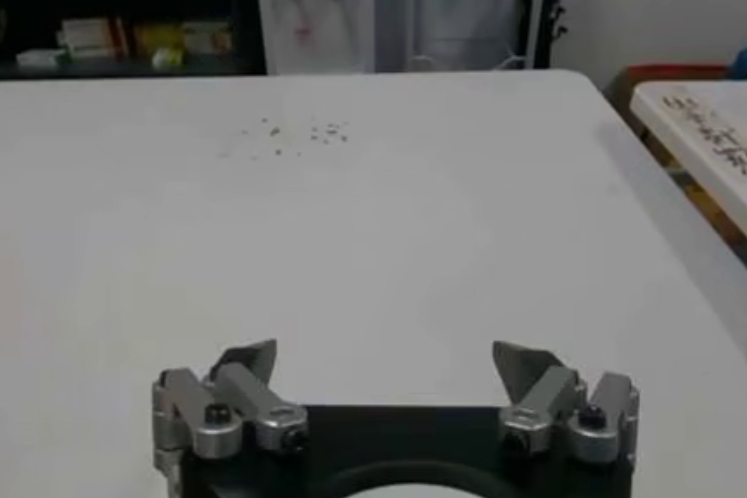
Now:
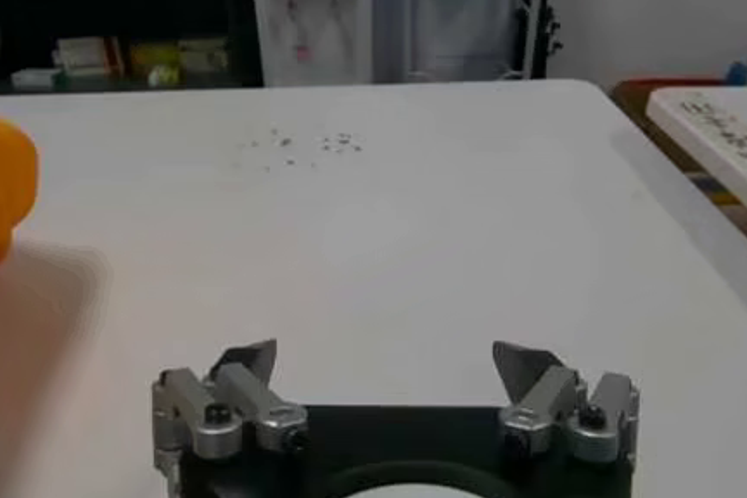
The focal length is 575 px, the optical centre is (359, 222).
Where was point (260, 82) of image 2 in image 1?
[262, 66]
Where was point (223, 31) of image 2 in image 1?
[226, 13]
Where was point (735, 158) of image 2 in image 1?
[710, 155]
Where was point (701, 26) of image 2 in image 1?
[709, 11]
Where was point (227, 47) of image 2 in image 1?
[230, 29]
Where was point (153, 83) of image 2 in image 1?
[155, 66]
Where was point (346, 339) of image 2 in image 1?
[318, 328]
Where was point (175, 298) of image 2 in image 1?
[158, 285]
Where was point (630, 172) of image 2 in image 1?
[610, 165]
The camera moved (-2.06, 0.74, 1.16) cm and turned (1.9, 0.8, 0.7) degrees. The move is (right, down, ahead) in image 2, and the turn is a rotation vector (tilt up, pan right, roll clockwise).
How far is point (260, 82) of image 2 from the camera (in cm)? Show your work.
Same point in image 1: (262, 66)
Lens distortion: small
Without the rotation = (262, 66) rotated by (-1.9, -0.8, -0.7) degrees = (253, 87)
Disparity in x = 253 - 260 = -7 px, too small to triangulate
Depth ≈ 171.7 cm
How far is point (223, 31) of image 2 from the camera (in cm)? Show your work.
Same point in image 1: (226, 13)
Lens distortion: small
Without the rotation = (226, 13) rotated by (-1.9, -0.8, -0.7) degrees = (217, 35)
Disparity in x = 217 - 223 = -6 px, too small to triangulate
Depth ≈ 179.6 cm
